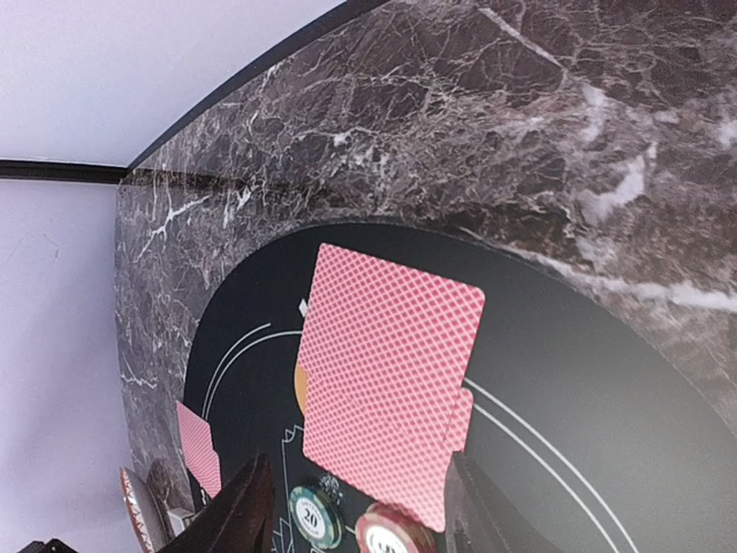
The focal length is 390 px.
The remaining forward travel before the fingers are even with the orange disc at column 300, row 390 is 4 inches.
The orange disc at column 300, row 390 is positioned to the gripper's left.
